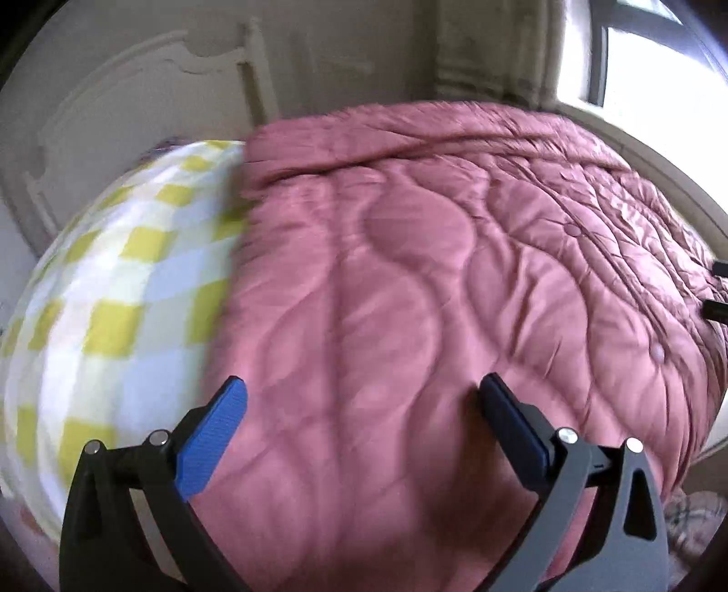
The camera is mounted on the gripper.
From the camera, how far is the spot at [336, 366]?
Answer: About 11.7 centimeters.
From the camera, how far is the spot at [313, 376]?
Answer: About 11.5 centimeters.
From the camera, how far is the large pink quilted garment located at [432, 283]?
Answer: About 13.8 centimeters.
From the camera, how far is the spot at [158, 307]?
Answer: About 18.6 centimeters.
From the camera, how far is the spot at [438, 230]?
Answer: About 16.1 centimeters.
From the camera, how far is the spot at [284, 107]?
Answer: About 93.2 centimeters.
